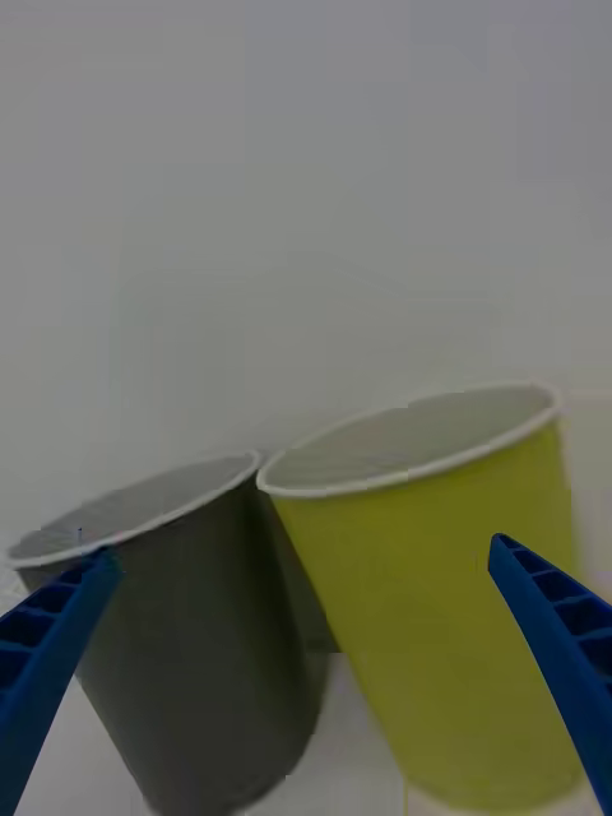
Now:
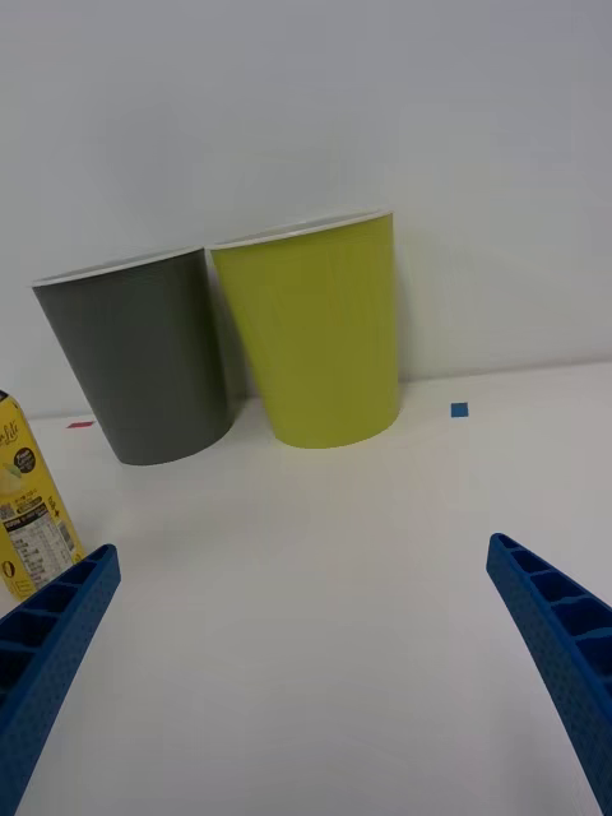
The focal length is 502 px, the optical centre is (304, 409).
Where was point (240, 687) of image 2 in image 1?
out of view
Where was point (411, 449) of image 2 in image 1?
out of view
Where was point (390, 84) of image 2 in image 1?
[511, 217]
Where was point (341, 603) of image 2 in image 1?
out of view
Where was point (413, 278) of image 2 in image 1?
[582, 476]
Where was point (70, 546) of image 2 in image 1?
out of view
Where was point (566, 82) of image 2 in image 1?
out of view
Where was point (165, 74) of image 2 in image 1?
[197, 252]
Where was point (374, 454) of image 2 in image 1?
out of view
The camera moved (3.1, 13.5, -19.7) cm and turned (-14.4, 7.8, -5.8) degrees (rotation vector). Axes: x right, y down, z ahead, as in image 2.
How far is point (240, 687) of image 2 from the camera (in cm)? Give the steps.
Same point in image 1: out of view, so can't triangulate
Depth ≈ 30.0 cm
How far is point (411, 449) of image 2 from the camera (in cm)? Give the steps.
Same point in image 1: out of view, so can't triangulate
Depth ≈ 52.4 cm
